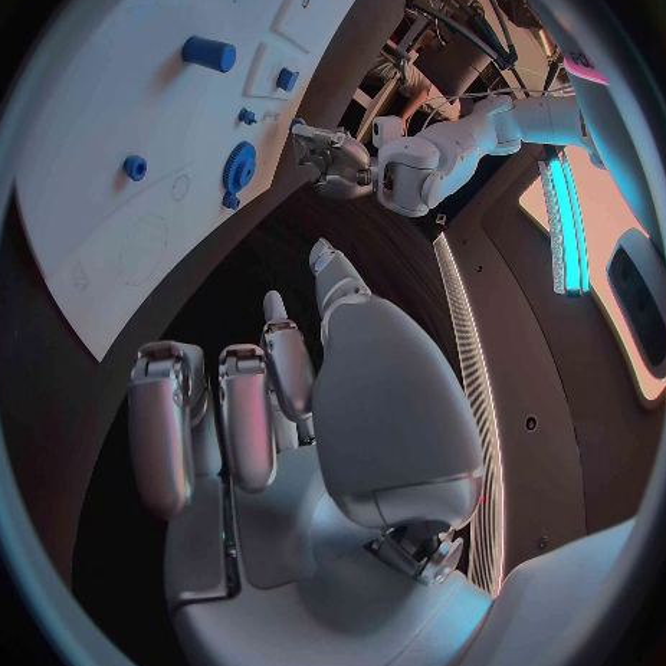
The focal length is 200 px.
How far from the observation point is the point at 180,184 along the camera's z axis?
0.134m

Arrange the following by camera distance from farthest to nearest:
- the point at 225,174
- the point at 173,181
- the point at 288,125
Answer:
1. the point at 288,125
2. the point at 225,174
3. the point at 173,181

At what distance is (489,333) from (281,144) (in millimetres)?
1709

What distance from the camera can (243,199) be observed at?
11.33 inches

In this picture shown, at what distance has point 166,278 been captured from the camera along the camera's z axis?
194 millimetres

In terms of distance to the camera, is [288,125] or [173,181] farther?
[288,125]

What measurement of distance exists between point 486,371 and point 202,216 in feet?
5.513

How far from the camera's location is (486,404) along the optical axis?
1.066m

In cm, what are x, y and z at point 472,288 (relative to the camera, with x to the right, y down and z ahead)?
(135.9, -34.3, 158.9)

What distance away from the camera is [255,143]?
0.215 m

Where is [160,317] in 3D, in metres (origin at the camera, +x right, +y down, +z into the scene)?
(-0.251, -0.018, 0.215)

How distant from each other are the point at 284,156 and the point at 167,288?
0.312 m

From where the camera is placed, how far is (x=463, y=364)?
1.352 m

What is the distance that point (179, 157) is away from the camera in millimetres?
111

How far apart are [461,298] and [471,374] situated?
0.686m

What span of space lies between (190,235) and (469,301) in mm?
2013

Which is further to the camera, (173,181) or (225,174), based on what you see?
(225,174)

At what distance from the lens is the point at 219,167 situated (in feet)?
0.581

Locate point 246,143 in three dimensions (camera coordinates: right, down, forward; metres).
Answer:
(-0.111, -0.197, 0.189)

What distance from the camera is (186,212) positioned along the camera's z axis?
16.5 cm

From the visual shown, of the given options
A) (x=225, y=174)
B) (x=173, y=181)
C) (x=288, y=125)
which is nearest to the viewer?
(x=173, y=181)

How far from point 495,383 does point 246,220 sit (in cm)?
160.4
